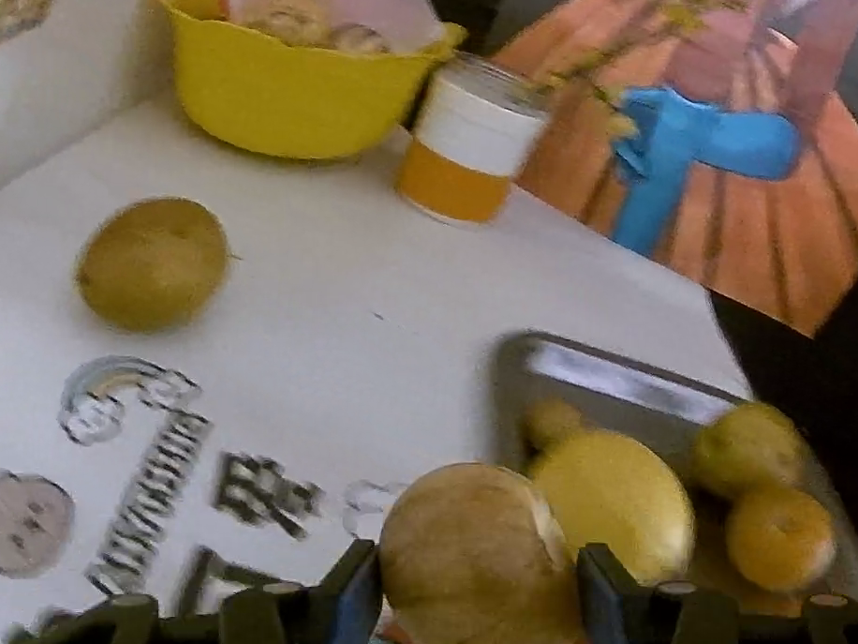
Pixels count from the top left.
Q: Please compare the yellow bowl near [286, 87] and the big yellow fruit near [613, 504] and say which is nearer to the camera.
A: the big yellow fruit
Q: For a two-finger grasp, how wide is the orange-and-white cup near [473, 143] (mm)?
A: approximately 80 mm
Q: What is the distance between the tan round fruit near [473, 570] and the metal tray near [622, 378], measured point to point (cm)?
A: approximately 26.6 cm
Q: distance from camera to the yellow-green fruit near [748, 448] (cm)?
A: approximately 30.8 cm
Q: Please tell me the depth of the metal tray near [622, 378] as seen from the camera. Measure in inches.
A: approximately 15.0 in
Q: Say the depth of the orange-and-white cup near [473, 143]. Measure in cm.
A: approximately 44.2 cm
